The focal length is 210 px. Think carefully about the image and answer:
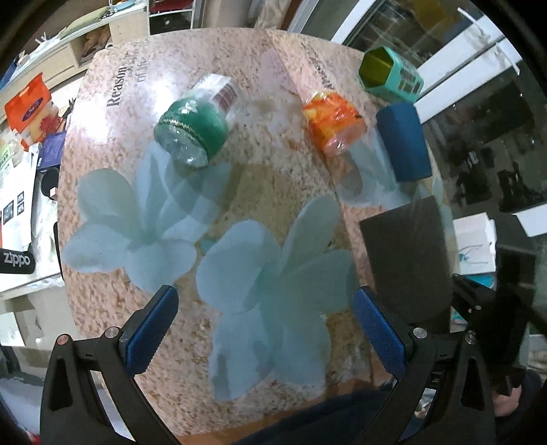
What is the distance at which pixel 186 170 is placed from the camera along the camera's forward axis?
0.624ft

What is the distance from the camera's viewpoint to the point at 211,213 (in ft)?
0.63

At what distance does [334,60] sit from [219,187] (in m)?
0.35

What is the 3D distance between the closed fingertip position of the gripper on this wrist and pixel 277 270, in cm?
7.1

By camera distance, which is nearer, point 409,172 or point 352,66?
point 409,172

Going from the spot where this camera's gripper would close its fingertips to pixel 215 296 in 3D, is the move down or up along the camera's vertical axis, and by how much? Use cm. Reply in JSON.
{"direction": "down", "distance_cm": 2.7}

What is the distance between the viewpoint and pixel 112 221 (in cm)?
16.1

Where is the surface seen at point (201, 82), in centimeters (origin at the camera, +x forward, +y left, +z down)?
(14.8, 6.0, -13.0)

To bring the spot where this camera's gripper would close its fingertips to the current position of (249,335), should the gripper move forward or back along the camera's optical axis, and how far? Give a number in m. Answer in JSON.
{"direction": "forward", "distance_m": 0.052}

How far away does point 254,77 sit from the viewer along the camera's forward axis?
23.4 cm

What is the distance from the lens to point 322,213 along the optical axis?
0.23 meters

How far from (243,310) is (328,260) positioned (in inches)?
4.05

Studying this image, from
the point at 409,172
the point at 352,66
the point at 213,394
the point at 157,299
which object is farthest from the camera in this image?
the point at 352,66

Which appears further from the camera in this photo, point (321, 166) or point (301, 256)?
point (321, 166)

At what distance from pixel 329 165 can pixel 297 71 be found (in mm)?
173

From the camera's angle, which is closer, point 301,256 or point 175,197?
point 175,197

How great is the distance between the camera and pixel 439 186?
0.33 meters

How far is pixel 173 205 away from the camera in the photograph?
0.18m

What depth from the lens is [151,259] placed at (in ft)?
0.55

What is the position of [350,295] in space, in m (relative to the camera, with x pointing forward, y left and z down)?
(0.219, -0.093, 0.077)

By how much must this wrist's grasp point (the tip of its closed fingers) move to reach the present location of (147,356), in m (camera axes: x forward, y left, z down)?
(-0.065, 0.052, 0.020)

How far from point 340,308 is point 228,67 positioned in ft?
1.12

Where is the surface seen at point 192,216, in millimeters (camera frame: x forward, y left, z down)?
(186, 71, -11)

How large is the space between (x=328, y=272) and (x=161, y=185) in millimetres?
193

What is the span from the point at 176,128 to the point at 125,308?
164mm

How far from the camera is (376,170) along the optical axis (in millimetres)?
265

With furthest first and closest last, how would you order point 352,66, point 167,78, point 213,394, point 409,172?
1. point 352,66
2. point 409,172
3. point 167,78
4. point 213,394
